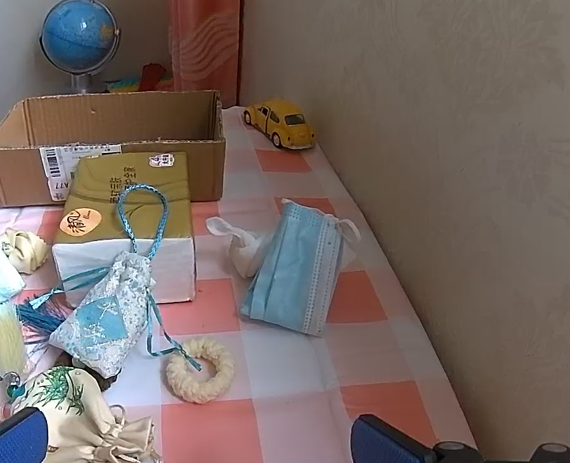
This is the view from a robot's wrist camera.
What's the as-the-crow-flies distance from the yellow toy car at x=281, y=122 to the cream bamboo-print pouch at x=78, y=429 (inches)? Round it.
17
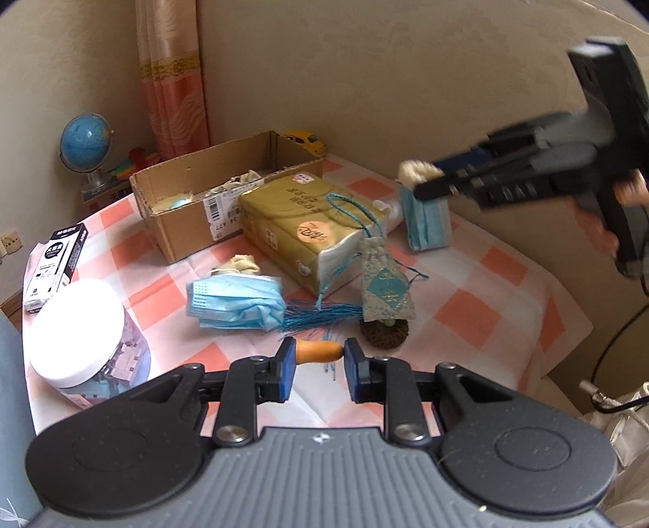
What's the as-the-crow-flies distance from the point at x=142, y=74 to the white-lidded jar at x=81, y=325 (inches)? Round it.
37
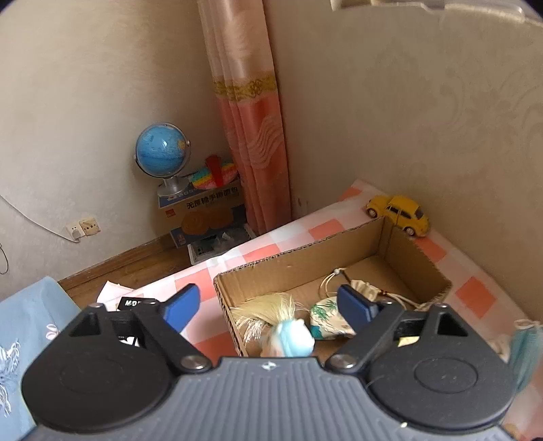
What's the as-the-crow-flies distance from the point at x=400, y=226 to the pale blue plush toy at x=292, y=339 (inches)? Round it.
11
